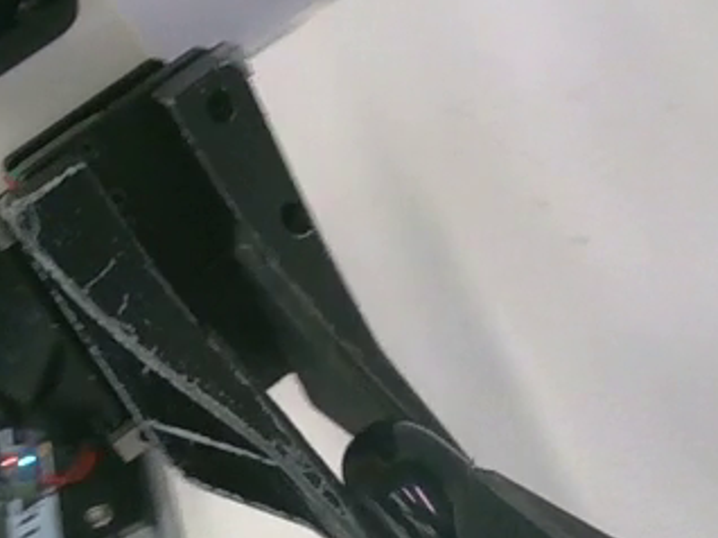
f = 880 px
The picture puts the spot at x=283, y=448 at a depth of 20.4 centimetres.
The vector from the spot at x=563, y=457 to the spot at x=436, y=514 has a length of 26.5 centimetres.
Between the spot at x=689, y=141 and the spot at x=450, y=496, the distance is 36.6 centimetres.
